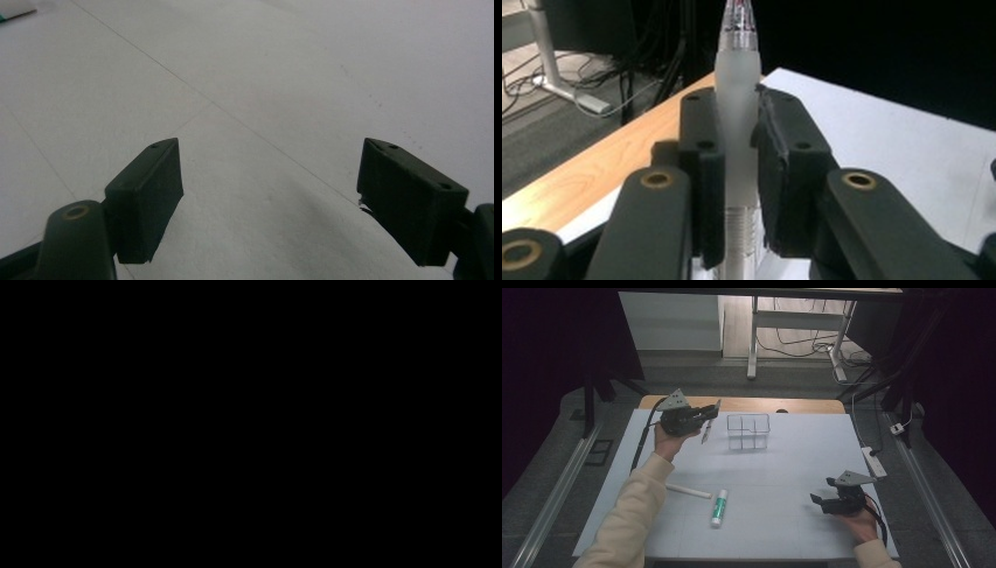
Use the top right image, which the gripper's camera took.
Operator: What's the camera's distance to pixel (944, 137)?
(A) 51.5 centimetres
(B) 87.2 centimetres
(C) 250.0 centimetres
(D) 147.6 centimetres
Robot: (A) 51.5 centimetres
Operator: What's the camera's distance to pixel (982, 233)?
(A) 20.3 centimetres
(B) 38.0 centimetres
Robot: (B) 38.0 centimetres
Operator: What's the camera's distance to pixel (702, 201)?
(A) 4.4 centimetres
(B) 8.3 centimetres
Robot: (B) 8.3 centimetres
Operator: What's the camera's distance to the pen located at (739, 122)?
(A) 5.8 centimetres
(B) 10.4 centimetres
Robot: (B) 10.4 centimetres
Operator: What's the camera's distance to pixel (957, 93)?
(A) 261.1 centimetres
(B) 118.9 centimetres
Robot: (B) 118.9 centimetres
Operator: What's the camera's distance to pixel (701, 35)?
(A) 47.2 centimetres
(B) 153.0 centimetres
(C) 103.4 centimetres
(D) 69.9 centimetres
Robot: (B) 153.0 centimetres
